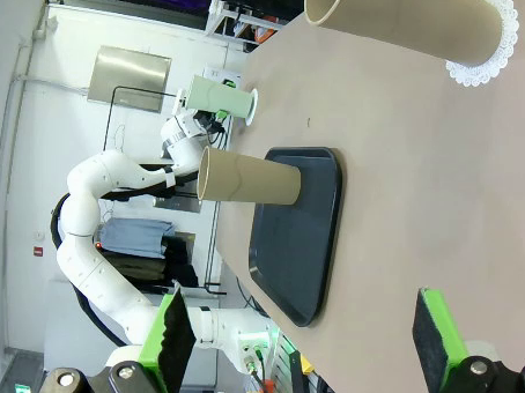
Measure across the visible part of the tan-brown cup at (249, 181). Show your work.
Physical size: about 7.1 cm
Opposite edges: (247, 202), (252, 157)
Apparent size = sqrt((252 - 247)^2 + (202 - 157)^2) = 45 px
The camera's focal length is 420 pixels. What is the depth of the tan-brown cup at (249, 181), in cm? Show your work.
Distance = focal length * physical size / apparent size = 420 * 7.1 / 45 = 66.3 cm
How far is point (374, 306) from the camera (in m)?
0.453
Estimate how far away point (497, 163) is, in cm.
31.7
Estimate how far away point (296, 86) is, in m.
0.777
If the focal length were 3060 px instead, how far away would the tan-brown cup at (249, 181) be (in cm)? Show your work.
Distance = focal length * physical size / apparent size = 3060 * 7.1 / 45 = 482.8 cm
